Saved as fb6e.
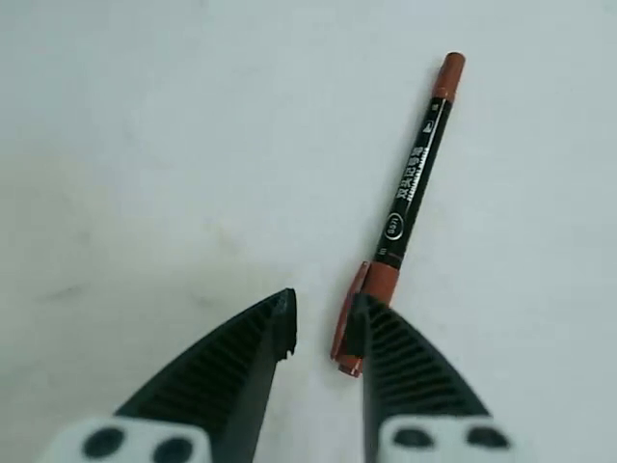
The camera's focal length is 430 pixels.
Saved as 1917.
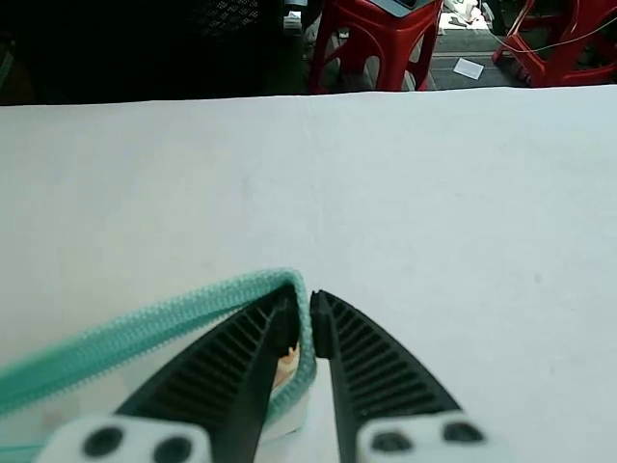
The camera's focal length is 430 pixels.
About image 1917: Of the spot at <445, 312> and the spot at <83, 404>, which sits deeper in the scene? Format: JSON {"estimate": "spot at <445, 312>"}
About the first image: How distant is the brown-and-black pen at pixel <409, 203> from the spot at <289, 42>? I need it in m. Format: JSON {"estimate_m": 0.09}
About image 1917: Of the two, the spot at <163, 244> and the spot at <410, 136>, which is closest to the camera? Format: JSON {"estimate": "spot at <163, 244>"}
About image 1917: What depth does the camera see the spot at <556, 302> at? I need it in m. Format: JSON {"estimate_m": 0.31}
